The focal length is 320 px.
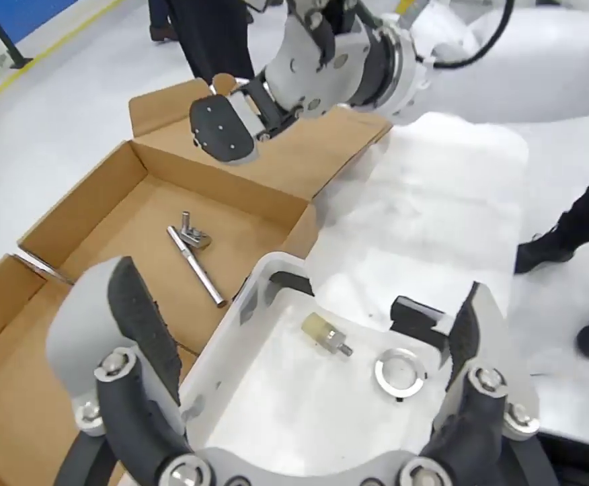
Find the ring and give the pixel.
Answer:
[397,372]

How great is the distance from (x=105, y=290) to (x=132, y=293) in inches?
0.43

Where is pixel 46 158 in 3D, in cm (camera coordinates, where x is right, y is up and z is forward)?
(-126.5, 43.1, 165.2)

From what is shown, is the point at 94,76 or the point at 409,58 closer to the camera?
the point at 409,58

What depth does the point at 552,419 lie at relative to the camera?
83.8 cm

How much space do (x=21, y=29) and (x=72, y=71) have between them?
2.228 ft

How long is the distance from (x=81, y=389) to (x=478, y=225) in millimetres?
465

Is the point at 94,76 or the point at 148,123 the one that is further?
the point at 94,76

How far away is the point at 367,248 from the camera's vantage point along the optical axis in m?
0.421

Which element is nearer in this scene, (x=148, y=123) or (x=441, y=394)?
(x=441, y=394)

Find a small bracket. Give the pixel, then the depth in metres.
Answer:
[192, 236], 0.437 metres

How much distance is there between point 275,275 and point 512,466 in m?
0.271

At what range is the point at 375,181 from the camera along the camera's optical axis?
1.593 ft

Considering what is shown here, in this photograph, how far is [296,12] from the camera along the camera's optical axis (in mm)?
184

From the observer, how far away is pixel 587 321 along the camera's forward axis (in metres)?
0.993

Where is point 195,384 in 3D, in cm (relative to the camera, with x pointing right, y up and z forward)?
(-8.2, -11.7, 25.8)

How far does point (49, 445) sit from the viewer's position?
31.8 centimetres

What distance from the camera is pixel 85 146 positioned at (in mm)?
1683

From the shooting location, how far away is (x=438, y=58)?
0.874 feet
